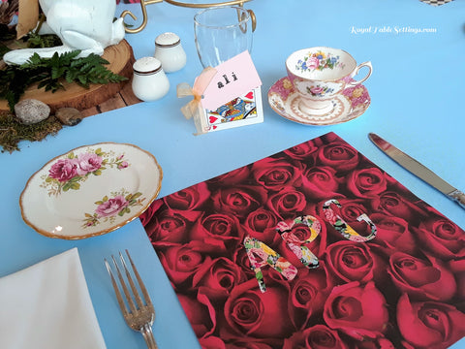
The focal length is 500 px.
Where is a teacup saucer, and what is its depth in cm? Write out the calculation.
Pixel: (335, 116)
Endpoints: (268, 102), (367, 107)
Apparent size = √((367 − 268)² + (107 − 102)²) = 99 px
Actual size ≈ 13.6 cm
Depth = focal length × actual size / apparent size = 500 × 13.6 / 99 = 68.7 cm
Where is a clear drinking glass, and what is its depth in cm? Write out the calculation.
Pixel: (222, 34)
Endpoints: (199, 55), (248, 11)
Apparent size = √((248 − 199)² + (55 − 11)²) = 66 px
Actual size ≈ 9.4 cm
Depth = focal length × actual size / apparent size = 500 × 9.4 / 66 = 71.2 cm
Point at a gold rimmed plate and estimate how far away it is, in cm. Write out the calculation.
Pixel: (91, 190)
Endpoints: (21, 213), (161, 168)
Apparent size = √((161 − 21)² + (213 − 168)²) = 147 px
Actual size ≈ 17.1 cm
Depth = focal length × actual size / apparent size = 500 × 17.1 / 147 = 58.2 cm
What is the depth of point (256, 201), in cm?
57.6
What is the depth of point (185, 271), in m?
0.521
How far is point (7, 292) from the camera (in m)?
0.497
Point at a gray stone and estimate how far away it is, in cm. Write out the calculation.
Pixel: (31, 111)
Endpoints: (15, 111), (49, 111)
Apparent size = 49 − 15 = 34 px
Actual size ≈ 4.7 cm
Depth = focal length × actual size / apparent size = 500 × 4.7 / 34 = 69.1 cm
